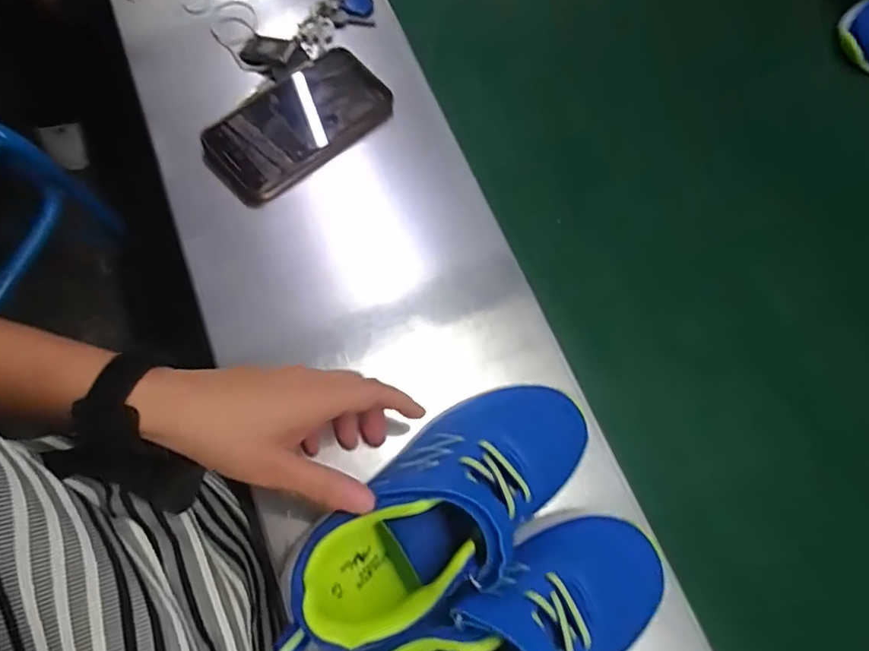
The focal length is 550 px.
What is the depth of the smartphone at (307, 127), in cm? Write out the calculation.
Edge pixels: (219, 178), (373, 73)
Physical size across the line of sight ≈ 15.3 cm
Apparent size = √((373 - 219)² + (178 - 73)²) = 186 px
Depth = focal length · physical size / apparent size = 550 · 15.3 / 186 = 45.2 cm
